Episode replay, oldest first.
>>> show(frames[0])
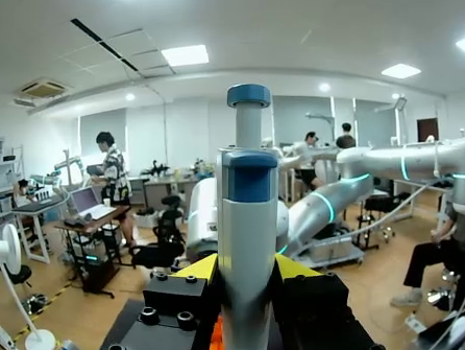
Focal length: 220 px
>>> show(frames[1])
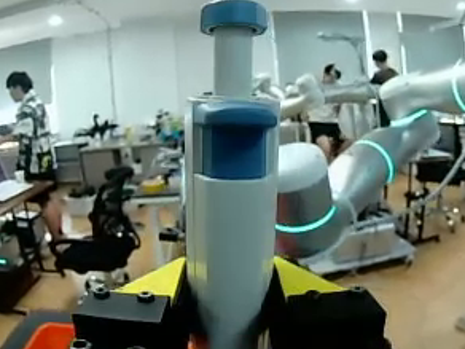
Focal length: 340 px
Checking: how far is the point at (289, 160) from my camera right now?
approx. 0.4 m

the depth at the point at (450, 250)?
approx. 2.2 m

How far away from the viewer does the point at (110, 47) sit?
approx. 4.8 m

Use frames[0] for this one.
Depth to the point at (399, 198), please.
approx. 2.6 m

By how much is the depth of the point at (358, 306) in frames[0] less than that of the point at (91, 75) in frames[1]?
3.5 m

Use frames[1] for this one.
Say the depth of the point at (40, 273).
approx. 2.3 m

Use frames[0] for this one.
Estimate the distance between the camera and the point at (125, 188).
approx. 2.5 m

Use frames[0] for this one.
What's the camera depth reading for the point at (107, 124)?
approx. 5.1 m

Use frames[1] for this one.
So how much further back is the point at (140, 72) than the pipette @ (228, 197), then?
approx. 4.8 m

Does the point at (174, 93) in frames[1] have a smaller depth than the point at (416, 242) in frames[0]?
no

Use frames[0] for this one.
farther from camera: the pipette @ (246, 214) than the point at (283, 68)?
no

